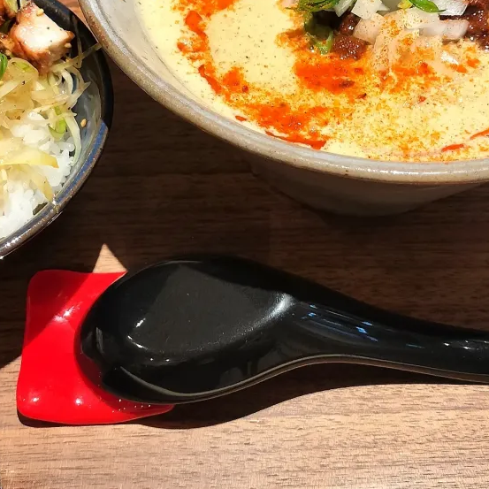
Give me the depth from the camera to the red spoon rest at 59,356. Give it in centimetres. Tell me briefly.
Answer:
Close to 34.1 centimetres.
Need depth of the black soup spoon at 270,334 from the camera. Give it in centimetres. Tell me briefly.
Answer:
It's about 33.0 centimetres away.
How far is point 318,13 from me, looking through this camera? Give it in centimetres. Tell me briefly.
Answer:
39.3 centimetres from the camera.
